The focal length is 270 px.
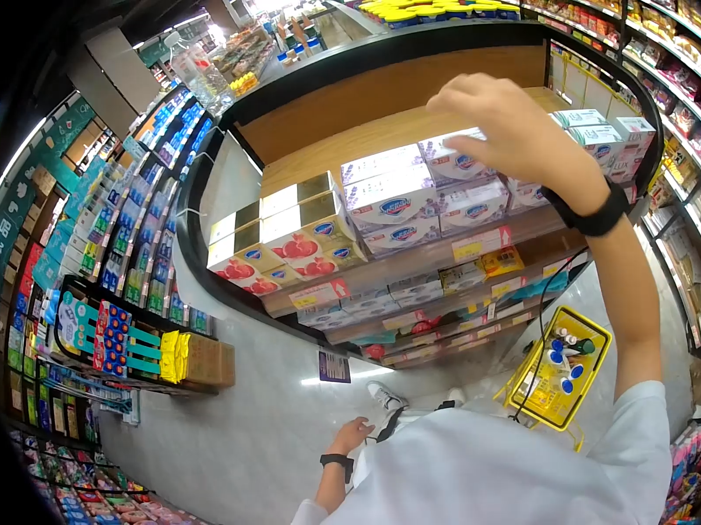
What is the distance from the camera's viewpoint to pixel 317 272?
38.7 centimetres

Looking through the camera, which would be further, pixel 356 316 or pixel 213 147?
pixel 356 316

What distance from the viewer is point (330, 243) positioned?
330mm

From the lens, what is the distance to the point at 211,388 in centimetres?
166.6

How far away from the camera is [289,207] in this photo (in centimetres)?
31.5

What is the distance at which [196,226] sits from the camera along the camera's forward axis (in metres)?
0.331

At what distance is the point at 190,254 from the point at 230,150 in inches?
11.68

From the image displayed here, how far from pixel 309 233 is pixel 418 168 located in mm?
141

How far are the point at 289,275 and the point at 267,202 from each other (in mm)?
110

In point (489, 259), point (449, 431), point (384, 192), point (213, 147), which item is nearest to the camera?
point (384, 192)

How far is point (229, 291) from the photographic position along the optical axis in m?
0.385

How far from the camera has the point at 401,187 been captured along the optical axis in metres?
0.272

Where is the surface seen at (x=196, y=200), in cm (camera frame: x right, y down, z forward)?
(-22.6, -9.0, 33.8)

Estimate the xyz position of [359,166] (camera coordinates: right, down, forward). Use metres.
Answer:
(0.010, -0.113, 0.304)

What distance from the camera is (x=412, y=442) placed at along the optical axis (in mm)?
352

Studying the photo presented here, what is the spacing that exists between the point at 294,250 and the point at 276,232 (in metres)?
0.035

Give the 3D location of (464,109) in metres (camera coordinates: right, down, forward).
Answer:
(0.089, -0.126, 0.178)

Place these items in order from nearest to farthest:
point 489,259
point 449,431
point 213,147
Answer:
point 449,431 → point 213,147 → point 489,259

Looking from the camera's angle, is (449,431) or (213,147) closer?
(449,431)

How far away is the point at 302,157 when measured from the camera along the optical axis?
1.819 ft

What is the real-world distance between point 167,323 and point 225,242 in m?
1.658

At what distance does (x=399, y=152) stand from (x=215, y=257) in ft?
0.882
